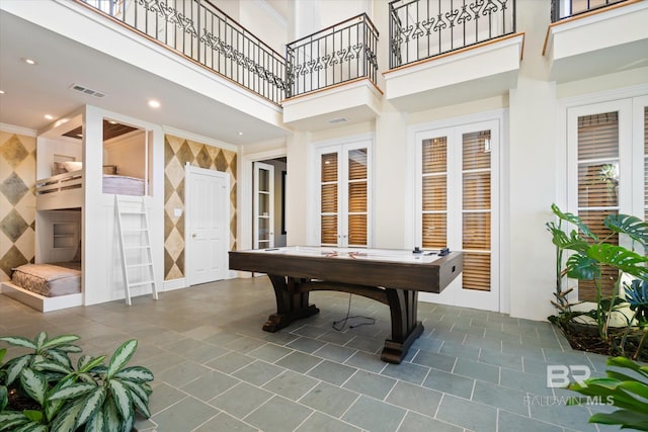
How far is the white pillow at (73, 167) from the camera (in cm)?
520.7
